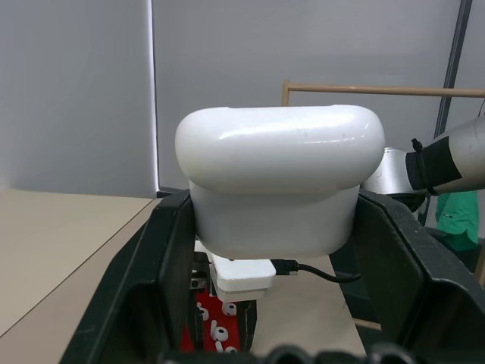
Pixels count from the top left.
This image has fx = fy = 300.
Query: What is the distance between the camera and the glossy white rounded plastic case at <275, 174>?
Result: Estimated at 7.3 centimetres.
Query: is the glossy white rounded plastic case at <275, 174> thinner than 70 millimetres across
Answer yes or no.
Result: yes
